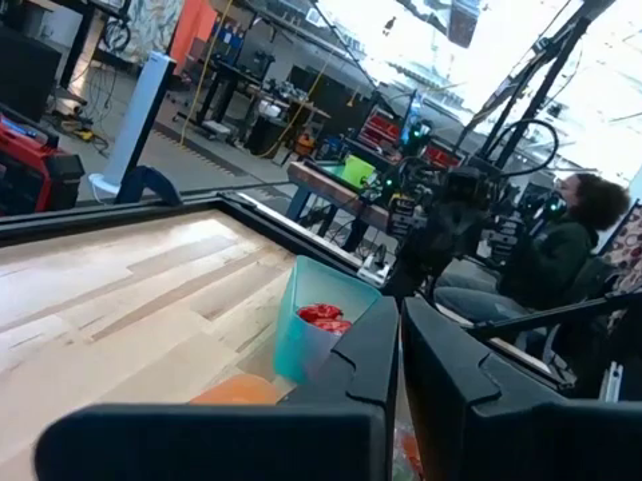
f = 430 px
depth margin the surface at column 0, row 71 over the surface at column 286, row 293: 2.38 m
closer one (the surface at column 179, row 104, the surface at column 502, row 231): The surface at column 502, row 231
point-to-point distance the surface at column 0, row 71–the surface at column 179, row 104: 2.43 m
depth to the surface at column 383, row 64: 4.62 m
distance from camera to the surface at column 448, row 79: 4.46 m
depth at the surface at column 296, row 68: 4.87 m
